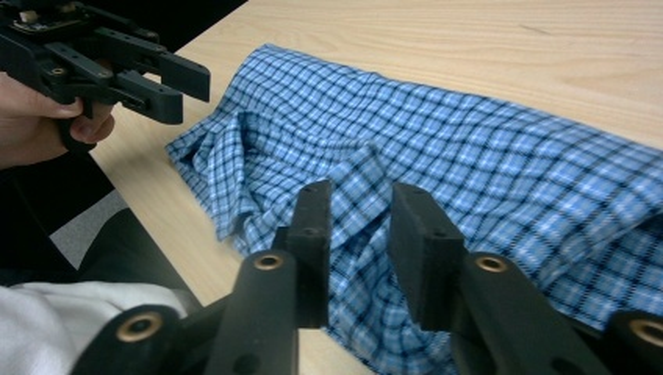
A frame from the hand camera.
[request] Need the closer of the spot at pixel 566,22 and the white sleeve @ 53,324 to the camera.
[reply] white sleeve @ 53,324
[request] Need the closer of the spot at pixel 168,58 and the spot at pixel 365,211 to the camera.
[reply] spot at pixel 365,211
[request] how far away is the spot at pixel 360,78 from the camera in this shot
(in cm) Number only.
[reply] 24.3
[request] How far does the camera sit from the spot at pixel 75,316 in cm? Number only.
[reply] 23.6
[request] What's the straight distance from the white sleeve @ 53,324 over to the spot at pixel 365,211 in cm? Number only.
[reply] 20.6
